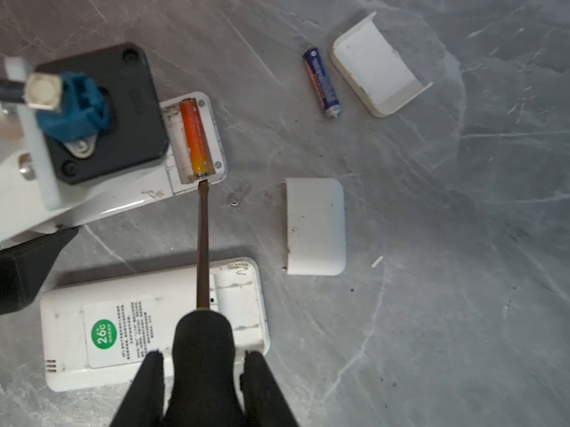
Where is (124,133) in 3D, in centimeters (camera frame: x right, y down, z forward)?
(-4.2, -2.0, 7.9)

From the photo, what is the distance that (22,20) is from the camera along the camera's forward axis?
186 millimetres

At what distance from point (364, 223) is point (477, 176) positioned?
7.4 centimetres

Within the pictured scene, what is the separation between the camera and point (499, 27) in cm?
24.4

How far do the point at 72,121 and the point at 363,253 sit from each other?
0.616 feet

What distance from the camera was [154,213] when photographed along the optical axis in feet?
0.657

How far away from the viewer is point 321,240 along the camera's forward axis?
20.6 centimetres

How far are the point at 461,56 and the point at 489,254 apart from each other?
0.116 m

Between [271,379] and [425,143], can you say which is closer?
[271,379]

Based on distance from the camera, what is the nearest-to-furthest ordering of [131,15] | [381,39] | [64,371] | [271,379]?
[271,379]
[64,371]
[131,15]
[381,39]

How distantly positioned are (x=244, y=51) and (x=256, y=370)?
0.188 metres

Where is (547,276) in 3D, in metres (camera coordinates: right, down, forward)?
(0.146, 0.032, 0.242)

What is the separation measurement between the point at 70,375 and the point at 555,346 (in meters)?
0.275

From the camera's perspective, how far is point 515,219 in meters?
0.240

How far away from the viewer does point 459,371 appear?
23.0cm

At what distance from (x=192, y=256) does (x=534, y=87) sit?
23.5cm

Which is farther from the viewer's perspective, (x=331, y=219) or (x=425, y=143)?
(x=425, y=143)

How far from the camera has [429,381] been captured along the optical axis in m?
0.227

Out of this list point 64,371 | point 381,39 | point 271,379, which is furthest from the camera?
point 381,39

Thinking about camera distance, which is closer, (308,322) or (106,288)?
(106,288)

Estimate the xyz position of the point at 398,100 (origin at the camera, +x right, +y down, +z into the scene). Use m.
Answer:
(0.069, -0.068, 0.230)

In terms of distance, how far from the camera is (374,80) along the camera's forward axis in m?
0.228

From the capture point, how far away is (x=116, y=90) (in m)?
0.078
